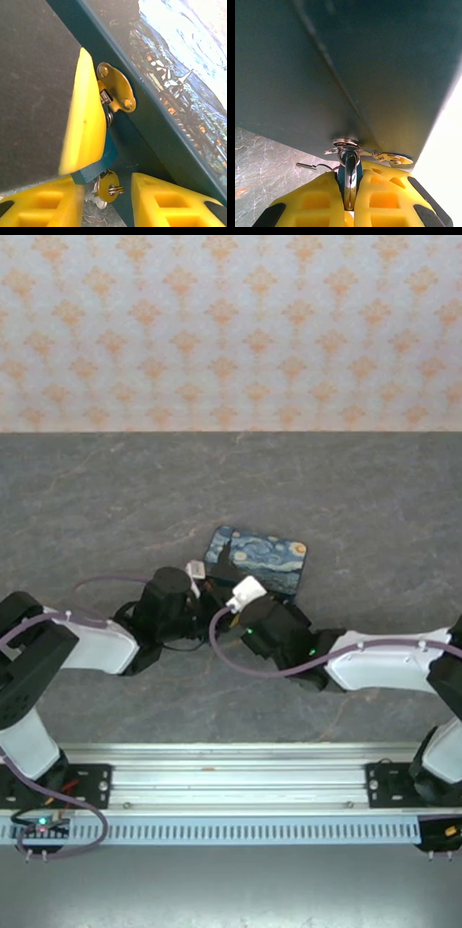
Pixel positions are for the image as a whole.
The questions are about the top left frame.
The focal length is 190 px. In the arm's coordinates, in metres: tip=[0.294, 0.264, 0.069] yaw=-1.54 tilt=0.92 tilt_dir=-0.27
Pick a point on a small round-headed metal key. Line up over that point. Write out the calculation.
Small round-headed metal key: pixel (109, 189)
Spot straight below the gripper: (109, 181)
Error right in the picture ≈ -0.002 m
Error up in the picture ≈ -0.004 m
Picture right, in the arm's axes = (cos(yaw), sin(yaw)) = (cos(-1.54), sin(-1.54)) = (0.031, -1.000)
Picture up, in the arm's axes = (-sin(yaw), cos(yaw)) = (1.000, 0.031)
Move = error right × picture right + error up × picture up = -0.002 × (0.031, -1.000) + (-0.004) × (1.000, 0.031) = (-0.004, 0.002) m
Goal = tip + move = (0.294, 0.264) + (-0.004, 0.002) = (0.290, 0.266) m
Distance to move = √((-0.004)² + 0.002²) = 0.004 m
Lined up before moving (within 0.02 m)? 0.004 < 0.02, so yes
